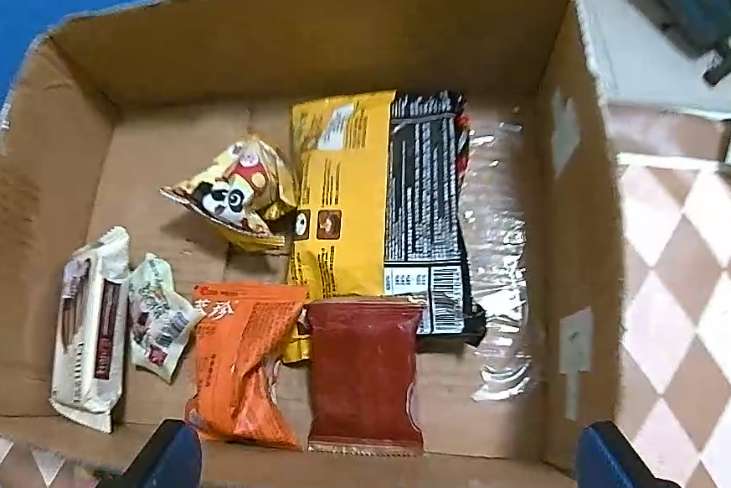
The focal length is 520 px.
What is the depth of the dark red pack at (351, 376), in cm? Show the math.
Actual size ≈ 5.6 cm
Endpoints: (310, 376), (416, 376)
Size in pixels = 416 - 310 = 106 px
Distance = focal length · actual size / size in pixels = 520 · 5.6 / 106 = 27.5 cm
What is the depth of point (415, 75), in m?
0.315
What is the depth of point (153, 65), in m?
0.303
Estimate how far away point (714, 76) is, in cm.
112.8
